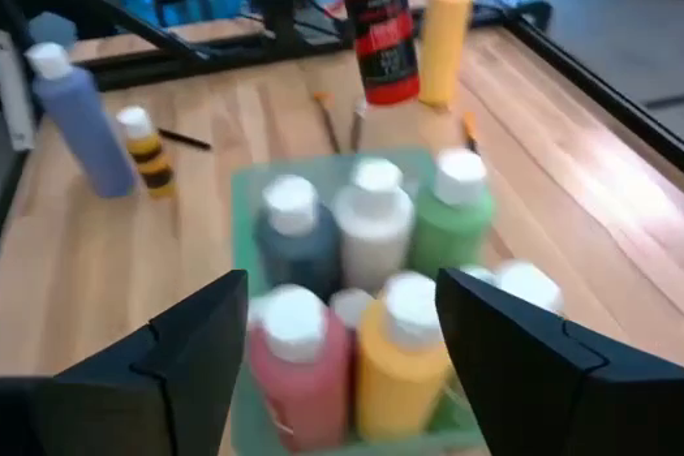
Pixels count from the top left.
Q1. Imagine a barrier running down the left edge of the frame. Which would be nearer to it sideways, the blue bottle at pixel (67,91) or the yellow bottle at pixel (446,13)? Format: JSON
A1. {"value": "the blue bottle"}

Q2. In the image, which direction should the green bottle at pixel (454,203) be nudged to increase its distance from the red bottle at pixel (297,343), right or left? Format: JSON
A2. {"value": "right"}

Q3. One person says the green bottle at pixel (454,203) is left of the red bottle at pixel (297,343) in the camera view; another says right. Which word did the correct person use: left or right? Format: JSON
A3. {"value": "right"}

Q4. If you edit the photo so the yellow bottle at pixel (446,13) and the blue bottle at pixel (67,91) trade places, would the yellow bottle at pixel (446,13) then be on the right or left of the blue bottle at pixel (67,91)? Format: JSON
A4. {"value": "left"}

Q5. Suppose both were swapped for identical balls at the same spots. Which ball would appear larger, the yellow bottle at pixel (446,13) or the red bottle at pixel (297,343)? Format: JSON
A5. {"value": "the red bottle"}

